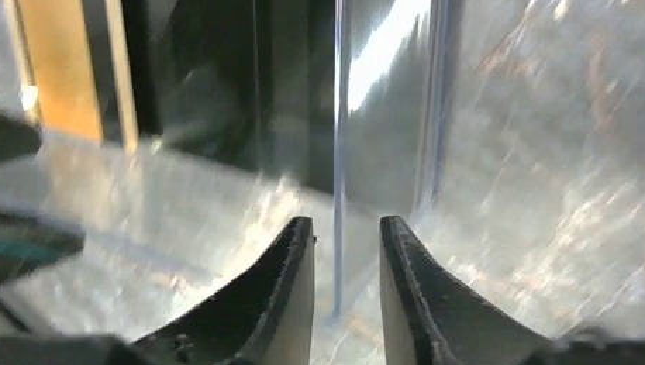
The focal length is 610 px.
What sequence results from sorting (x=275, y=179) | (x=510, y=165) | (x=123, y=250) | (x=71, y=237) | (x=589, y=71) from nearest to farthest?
(x=589, y=71) → (x=510, y=165) → (x=71, y=237) → (x=275, y=179) → (x=123, y=250)

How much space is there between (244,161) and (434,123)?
7.7cm

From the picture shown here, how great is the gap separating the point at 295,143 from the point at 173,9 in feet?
0.206

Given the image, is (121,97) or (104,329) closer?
(121,97)

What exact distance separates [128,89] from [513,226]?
0.503ft

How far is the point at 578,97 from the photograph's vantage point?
15.4 centimetres

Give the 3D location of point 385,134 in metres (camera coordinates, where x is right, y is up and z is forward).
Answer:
(0.020, 0.015, 0.189)

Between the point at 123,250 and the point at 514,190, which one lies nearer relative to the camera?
the point at 514,190

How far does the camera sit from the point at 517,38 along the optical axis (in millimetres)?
156

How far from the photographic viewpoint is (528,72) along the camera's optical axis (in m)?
0.158

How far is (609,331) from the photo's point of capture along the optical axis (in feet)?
0.577

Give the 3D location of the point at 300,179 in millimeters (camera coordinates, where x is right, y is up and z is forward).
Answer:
(-7, 1, 214)

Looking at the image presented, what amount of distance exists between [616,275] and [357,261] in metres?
0.085

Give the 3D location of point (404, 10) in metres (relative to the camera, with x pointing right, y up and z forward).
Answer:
(0.023, 0.049, 0.169)

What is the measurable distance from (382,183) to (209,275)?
0.100 m

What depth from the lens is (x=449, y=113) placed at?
0.174 meters

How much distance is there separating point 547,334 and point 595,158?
61 millimetres

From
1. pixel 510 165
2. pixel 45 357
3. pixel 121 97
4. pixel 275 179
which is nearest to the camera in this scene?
pixel 45 357

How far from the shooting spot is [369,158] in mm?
195

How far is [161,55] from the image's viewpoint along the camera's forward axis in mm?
223

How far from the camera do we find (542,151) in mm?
165

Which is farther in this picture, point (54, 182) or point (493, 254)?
point (54, 182)

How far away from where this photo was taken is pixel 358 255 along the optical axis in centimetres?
21.4
